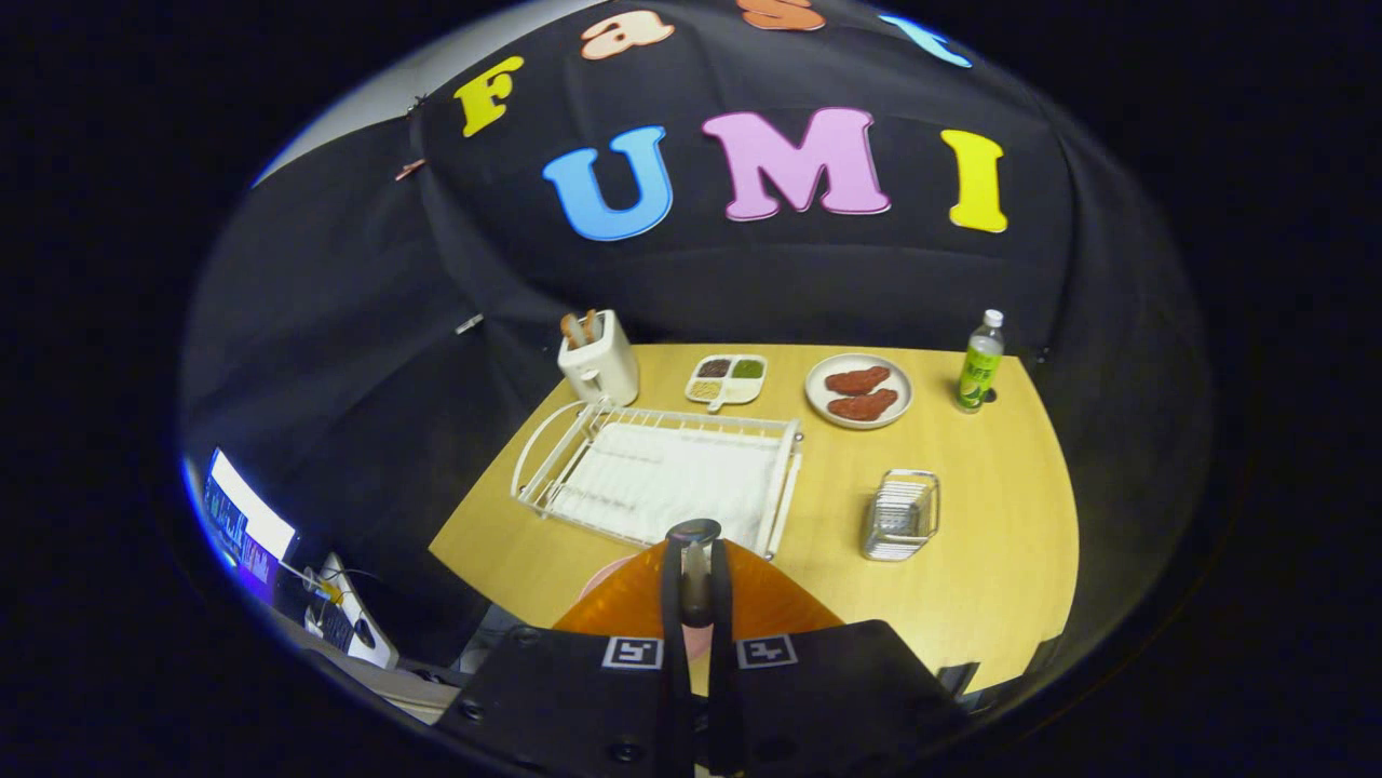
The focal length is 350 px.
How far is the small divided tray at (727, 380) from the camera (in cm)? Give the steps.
Actual span ≈ 16.1 cm
Edges: (687, 383), (763, 383)
Span in the image = 763 - 687 = 76 px
Distance = focal length · actual span / span in the image = 350 · 16.1 / 76 = 74.1 cm
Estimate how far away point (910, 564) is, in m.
0.348
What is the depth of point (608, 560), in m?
0.452
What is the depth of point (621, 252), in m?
0.789
